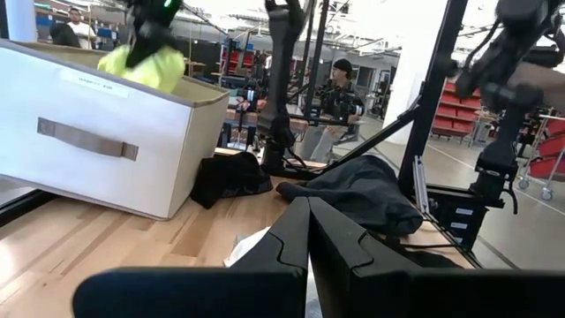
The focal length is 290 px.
Q1. State the gripper-frame displacement from the fingertips to the paper tag at column 81, row 79. In inches, please. Positive means left and down and forward.
A1. (11.8, -1.1, 12.6)

